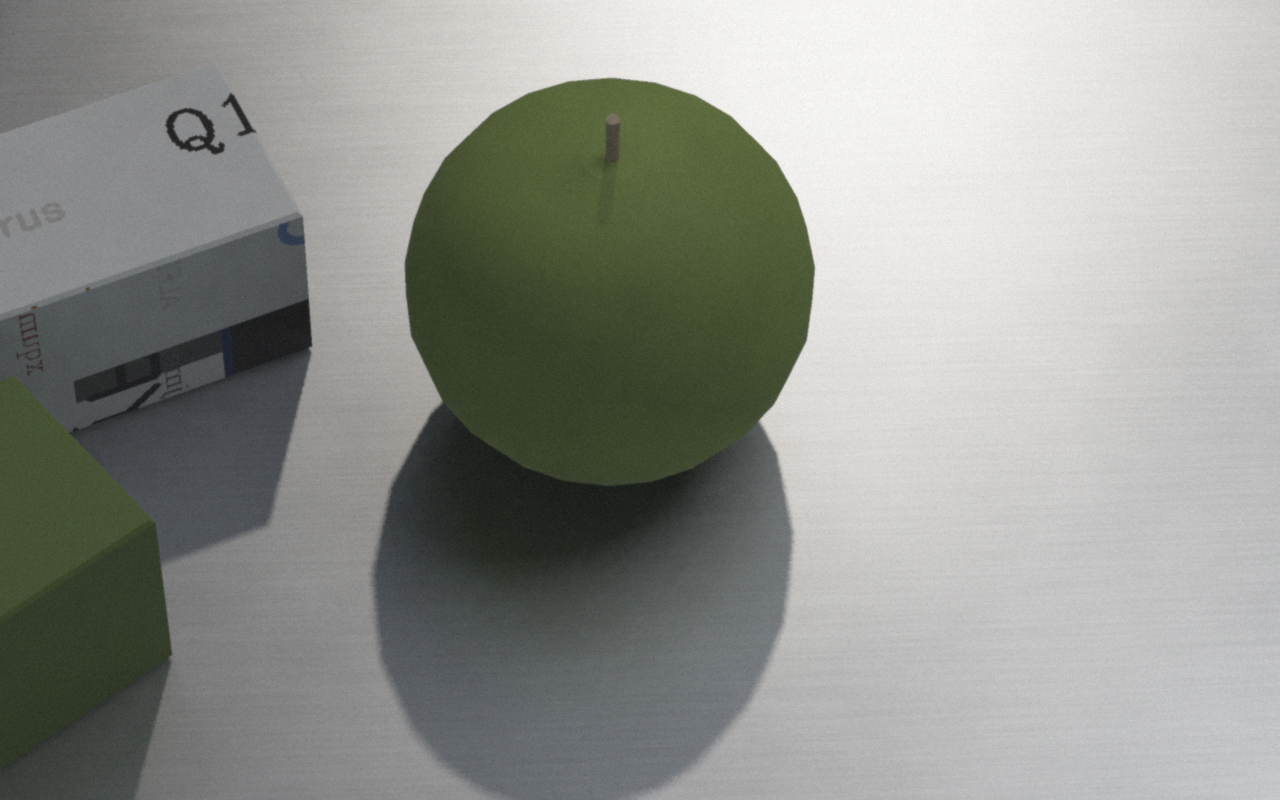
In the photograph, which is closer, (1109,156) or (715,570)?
(715,570)

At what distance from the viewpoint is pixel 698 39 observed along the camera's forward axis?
85.0cm

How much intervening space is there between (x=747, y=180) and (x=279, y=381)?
0.11 meters

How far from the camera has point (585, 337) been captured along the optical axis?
73.0 cm

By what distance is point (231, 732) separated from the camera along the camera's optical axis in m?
0.74

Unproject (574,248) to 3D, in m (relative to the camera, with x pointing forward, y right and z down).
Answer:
(0.730, -0.012, -0.027)

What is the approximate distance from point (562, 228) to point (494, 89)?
116 mm

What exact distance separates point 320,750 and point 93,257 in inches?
3.95

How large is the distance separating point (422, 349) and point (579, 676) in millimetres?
66

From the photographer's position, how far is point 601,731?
0.75 m

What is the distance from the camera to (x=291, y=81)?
2.760 ft

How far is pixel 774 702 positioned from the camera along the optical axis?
0.75m

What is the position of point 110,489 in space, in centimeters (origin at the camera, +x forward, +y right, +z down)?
(72.5, -9.3, 1.6)

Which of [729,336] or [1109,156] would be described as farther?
[1109,156]

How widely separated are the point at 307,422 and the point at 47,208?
0.07 metres

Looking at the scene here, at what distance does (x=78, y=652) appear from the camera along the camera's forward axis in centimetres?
73.1

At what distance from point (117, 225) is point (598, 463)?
0.10m

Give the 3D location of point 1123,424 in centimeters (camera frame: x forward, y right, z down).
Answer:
(79.1, 9.2, 0.5)

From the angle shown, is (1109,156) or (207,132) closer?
(207,132)

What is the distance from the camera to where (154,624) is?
74.3 centimetres

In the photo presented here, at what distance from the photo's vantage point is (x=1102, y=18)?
33.70 inches
